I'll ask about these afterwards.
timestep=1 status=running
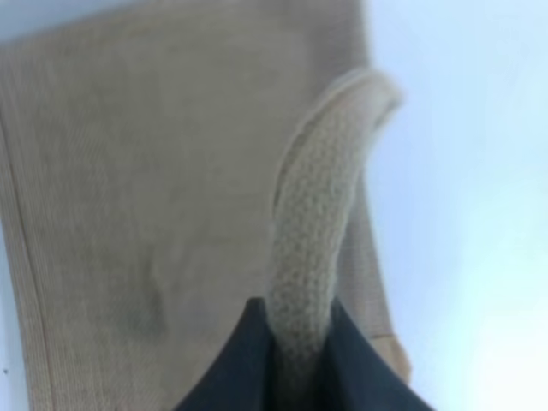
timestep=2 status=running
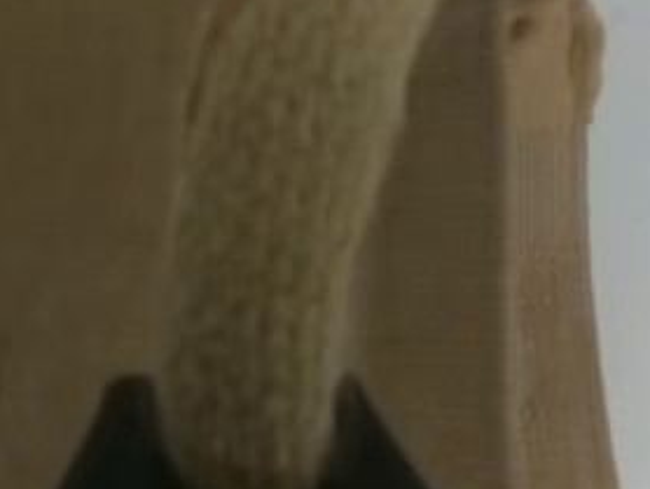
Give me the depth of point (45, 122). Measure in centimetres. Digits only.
40.8

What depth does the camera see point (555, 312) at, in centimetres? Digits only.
44.3

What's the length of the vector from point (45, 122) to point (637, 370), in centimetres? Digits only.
19.3

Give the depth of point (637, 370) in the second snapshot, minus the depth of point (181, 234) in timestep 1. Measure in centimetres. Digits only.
8.0

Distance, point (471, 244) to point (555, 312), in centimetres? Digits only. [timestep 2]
3.5

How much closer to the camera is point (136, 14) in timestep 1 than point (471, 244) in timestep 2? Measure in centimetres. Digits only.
6.0

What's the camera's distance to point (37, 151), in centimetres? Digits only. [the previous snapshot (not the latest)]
37.7

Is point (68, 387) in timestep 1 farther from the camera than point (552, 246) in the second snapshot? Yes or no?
no

